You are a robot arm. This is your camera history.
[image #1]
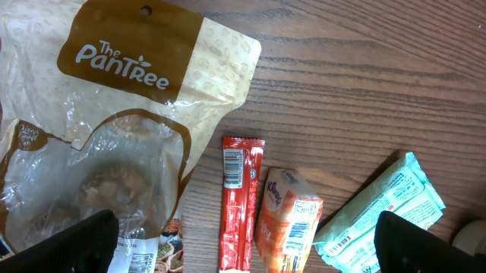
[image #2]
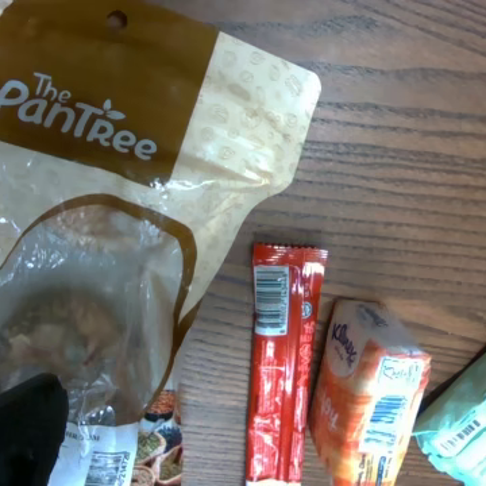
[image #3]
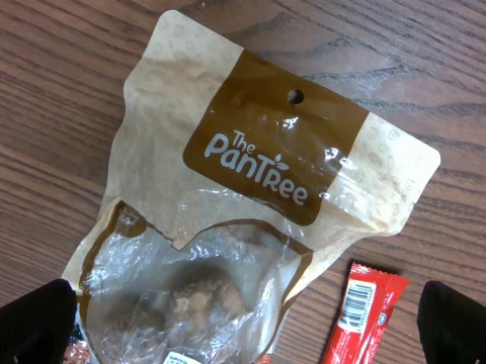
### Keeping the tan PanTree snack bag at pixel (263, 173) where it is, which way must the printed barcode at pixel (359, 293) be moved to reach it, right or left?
Left

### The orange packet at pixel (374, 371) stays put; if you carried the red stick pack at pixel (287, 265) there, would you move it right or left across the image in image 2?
Right

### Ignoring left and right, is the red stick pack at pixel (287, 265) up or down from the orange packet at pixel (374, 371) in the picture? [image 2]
Up

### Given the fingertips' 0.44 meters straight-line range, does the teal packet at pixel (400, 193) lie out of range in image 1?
No

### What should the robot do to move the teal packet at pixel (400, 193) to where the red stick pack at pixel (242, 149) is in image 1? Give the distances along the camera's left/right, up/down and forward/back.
Left by 0.15 meters; up by 0.04 meters; back by 0.03 meters

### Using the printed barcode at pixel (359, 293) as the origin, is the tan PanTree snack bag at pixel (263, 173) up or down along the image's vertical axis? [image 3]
Up

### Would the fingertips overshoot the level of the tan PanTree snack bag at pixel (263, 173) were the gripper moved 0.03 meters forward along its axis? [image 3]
No

